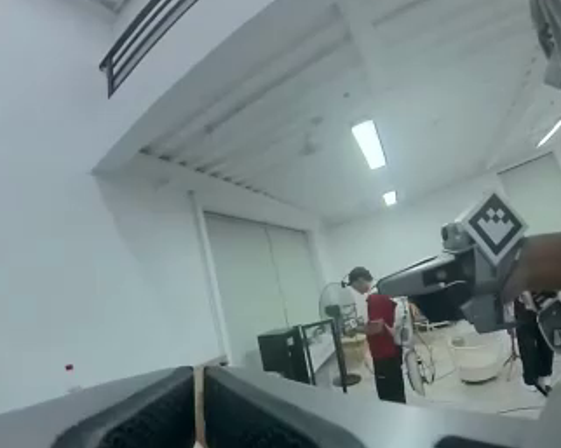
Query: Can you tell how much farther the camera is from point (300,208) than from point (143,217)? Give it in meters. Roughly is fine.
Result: 2.9 m
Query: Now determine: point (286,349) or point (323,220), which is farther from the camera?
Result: point (323,220)
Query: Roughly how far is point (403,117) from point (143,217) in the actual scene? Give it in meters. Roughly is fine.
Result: 2.7 m
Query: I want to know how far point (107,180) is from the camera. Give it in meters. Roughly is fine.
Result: 1.7 m
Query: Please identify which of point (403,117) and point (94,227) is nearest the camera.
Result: point (94,227)
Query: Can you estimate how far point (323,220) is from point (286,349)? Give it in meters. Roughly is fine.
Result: 3.7 m
